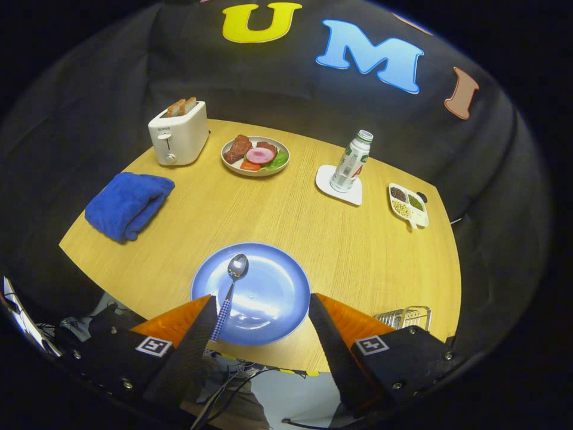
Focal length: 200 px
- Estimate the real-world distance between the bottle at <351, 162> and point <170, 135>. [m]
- 0.454 meters.
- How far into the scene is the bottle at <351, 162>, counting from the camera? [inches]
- 17.6 inches.
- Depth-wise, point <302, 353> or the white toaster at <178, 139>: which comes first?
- Point <302, 353>.
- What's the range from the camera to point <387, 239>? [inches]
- 17.7 inches.
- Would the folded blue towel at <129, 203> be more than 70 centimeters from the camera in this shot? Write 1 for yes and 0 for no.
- 0
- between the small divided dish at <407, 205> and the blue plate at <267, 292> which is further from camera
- The small divided dish.
